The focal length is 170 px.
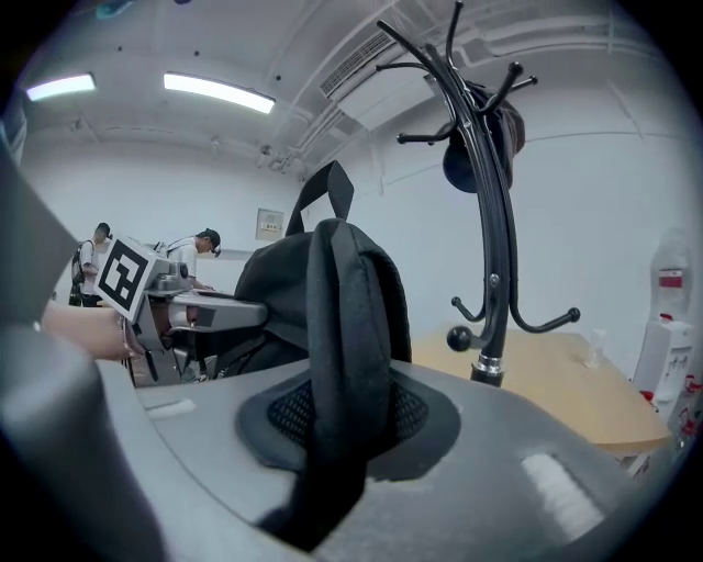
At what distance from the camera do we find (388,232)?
1623 mm

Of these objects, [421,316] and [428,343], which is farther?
[421,316]

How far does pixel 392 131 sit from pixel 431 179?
90.2 centimetres

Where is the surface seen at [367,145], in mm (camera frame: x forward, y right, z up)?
(1820, 193, 1700)

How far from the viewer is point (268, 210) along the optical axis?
249.0 centimetres

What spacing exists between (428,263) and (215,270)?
275.7 centimetres

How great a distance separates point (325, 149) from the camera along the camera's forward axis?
7.256 ft

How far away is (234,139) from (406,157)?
2395 mm

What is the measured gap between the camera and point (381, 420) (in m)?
0.072

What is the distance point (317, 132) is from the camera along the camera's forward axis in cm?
176.4

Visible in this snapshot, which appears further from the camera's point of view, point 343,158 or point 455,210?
point 343,158

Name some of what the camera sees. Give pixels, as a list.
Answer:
- bag [281,290]

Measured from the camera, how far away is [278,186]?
2561 millimetres

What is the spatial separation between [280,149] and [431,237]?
256.6 centimetres

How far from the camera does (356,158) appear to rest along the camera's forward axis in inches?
77.19

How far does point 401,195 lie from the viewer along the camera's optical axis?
1504mm

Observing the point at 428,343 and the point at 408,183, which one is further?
the point at 408,183

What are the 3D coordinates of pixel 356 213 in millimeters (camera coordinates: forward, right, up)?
(1971, 48, 776)
